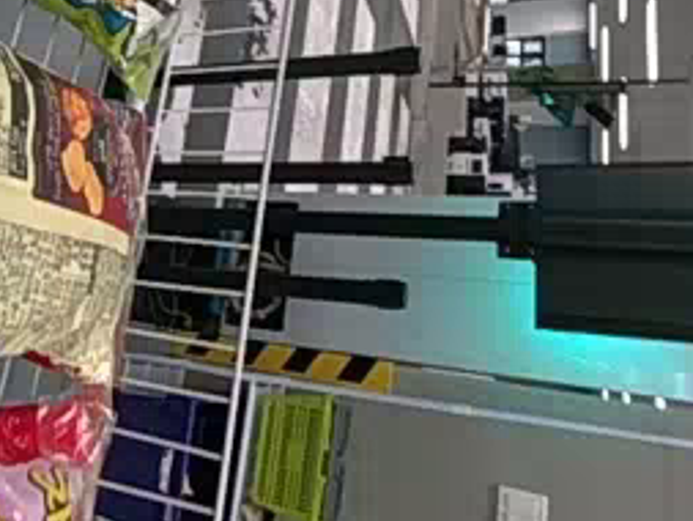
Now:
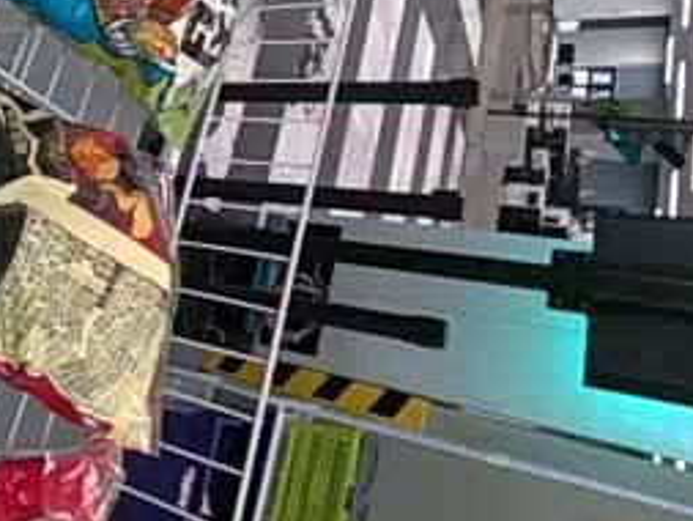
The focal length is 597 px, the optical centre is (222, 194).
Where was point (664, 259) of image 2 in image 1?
[600, 202]
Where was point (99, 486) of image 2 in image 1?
[92, 429]
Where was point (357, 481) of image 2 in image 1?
[331, 446]
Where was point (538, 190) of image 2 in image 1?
[481, 158]
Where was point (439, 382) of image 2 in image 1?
[401, 341]
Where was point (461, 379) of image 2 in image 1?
[422, 336]
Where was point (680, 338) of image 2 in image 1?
[619, 274]
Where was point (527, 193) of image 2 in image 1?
[471, 161]
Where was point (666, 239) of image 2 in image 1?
[602, 184]
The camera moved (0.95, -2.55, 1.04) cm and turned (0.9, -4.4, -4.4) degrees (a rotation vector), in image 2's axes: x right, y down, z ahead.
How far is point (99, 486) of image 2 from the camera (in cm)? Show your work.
In image 1: (92, 429)
Lens distortion: small
Without the rotation = (92, 429) rotated by (-0.9, 4.4, 4.4) degrees = (121, 427)
Parallax in y = 427 - 486 = -59 px
Pixels from centre = 427 - 194 = 233 px
Depth = (focal length · move down - pixels from centre · move ahead) / parallax = (597 · (-2.55) - 233 · 1.04) / (-59) = (-1522.35 - 242.32) / (-59) = -1764.67 / (-59) = 29.9 cm
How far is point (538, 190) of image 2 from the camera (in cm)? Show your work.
In image 1: (481, 158)
Lens distortion: small
Without the rotation = (481, 158) rotated by (-0.9, 4.4, 4.4) degrees = (539, 189)
Parallax in x = 539 - 538 = 1 px, too small to triangulate
Estimated depth ≈ 808.2 cm
